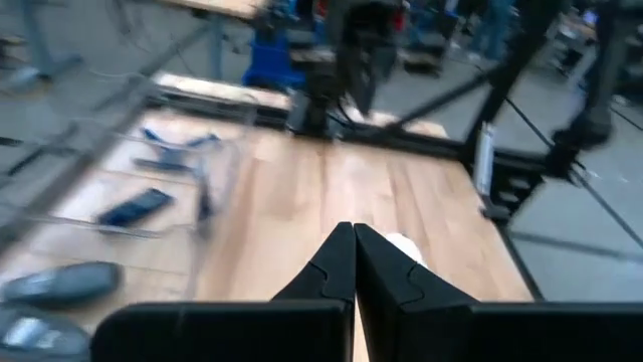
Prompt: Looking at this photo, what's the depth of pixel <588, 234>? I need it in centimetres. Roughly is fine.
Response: 206cm

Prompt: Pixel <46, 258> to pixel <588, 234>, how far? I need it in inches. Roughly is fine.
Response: 104in

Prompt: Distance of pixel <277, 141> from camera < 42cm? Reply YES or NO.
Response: NO

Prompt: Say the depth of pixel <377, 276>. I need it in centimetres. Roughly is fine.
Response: 7cm

